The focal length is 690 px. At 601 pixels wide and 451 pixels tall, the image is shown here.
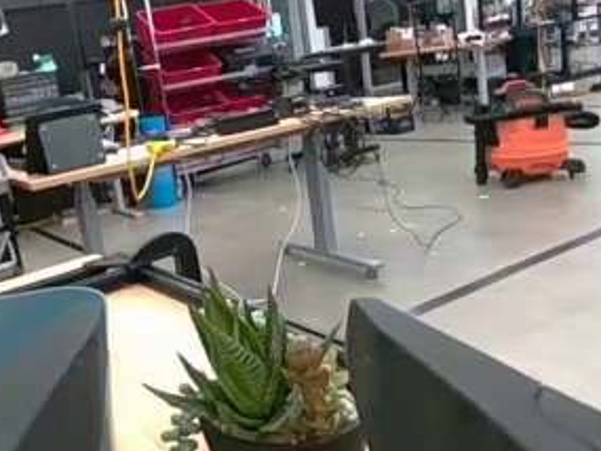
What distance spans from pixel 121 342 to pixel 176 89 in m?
5.484

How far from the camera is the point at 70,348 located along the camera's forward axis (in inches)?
3.13

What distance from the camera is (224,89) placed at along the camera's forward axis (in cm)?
617.5

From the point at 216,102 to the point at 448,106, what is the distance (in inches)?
83.40

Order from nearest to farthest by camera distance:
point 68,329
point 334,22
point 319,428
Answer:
point 68,329 → point 319,428 → point 334,22

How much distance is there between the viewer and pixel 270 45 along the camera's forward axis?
6.323m

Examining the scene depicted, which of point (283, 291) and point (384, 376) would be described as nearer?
point (384, 376)

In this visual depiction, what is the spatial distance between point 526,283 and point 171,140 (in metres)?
1.634

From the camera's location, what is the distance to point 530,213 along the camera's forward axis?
4081 millimetres

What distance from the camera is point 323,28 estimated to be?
19.856ft

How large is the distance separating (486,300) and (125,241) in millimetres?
2297

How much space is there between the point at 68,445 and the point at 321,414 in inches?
12.22

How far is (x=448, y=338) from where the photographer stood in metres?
0.093

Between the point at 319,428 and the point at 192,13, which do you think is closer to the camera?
the point at 319,428

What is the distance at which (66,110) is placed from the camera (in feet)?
8.229

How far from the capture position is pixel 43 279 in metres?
0.843

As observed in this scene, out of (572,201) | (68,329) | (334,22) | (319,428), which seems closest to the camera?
(68,329)

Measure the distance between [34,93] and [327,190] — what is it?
3.108m

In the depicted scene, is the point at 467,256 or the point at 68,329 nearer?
the point at 68,329

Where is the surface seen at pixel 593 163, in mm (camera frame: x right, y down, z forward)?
(1885, -417, 4950)

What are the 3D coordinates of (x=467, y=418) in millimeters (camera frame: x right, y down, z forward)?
(17, 20, 76)

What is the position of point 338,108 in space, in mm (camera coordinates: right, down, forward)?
(160, -551, 3273)

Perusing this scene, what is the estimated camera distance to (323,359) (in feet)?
1.245
